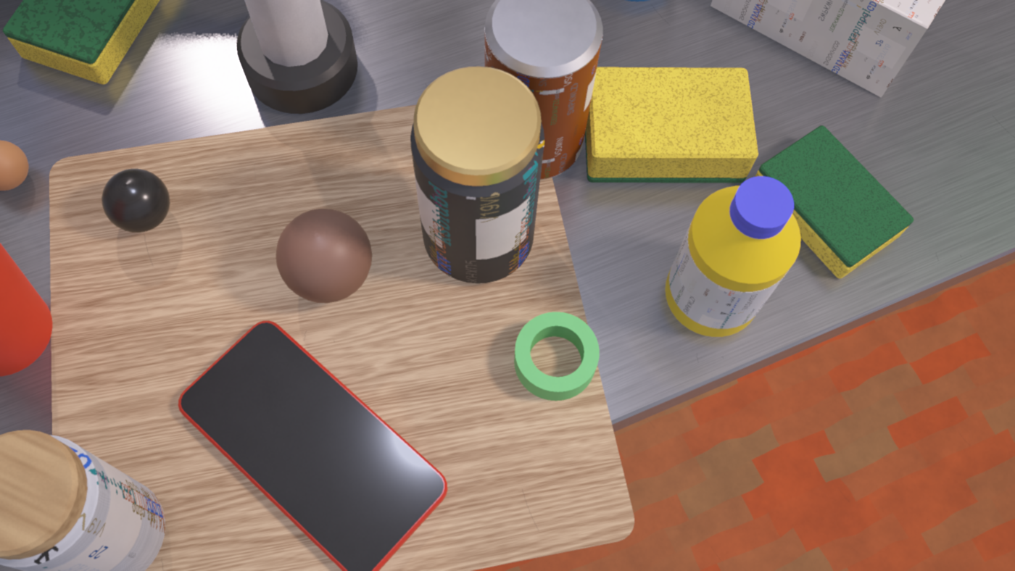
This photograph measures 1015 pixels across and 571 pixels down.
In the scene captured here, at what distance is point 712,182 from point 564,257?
113 mm

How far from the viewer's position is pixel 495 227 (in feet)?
1.728

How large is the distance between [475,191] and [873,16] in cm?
30.4

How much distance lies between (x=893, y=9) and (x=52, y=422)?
1.863ft

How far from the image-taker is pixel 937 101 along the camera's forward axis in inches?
26.13

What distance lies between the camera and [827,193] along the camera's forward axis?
605 millimetres

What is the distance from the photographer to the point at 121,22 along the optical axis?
0.646 m

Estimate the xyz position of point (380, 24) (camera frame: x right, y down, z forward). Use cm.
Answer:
(-9.0, -18.4, 67.8)

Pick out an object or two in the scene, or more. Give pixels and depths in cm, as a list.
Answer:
- sponge [837, 201]: 60.3 cm
- ball [135, 200]: 57.8 cm

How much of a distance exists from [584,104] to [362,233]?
0.501 feet

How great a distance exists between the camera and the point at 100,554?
0.463 m

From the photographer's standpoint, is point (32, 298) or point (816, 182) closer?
point (32, 298)

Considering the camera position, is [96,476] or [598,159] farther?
[598,159]

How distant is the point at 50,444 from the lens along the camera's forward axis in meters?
0.429

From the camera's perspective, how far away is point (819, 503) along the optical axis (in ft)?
4.764

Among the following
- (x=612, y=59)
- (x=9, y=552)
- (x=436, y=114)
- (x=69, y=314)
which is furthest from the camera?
(x=612, y=59)

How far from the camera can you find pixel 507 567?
4.608 feet

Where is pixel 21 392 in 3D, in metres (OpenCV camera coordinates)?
(-0.288, 0.063, 0.568)
